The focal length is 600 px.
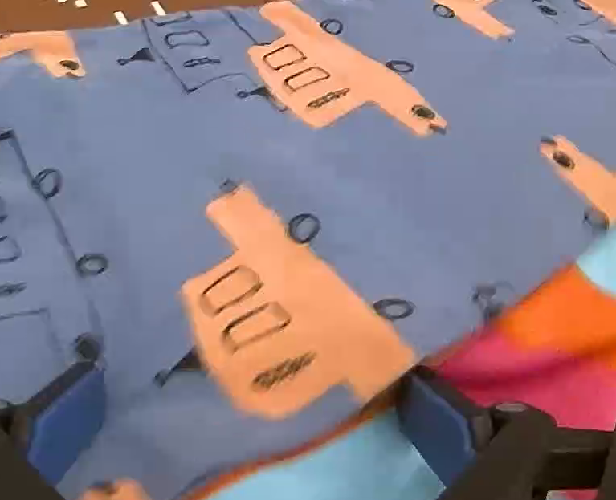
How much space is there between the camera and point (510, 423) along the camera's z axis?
0.092m

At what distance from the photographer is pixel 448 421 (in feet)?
0.340

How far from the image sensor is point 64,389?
0.339 feet

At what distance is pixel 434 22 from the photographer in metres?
0.209

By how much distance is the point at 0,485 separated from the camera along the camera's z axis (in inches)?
2.62

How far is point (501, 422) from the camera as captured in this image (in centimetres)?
9.5

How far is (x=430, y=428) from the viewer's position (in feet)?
0.364
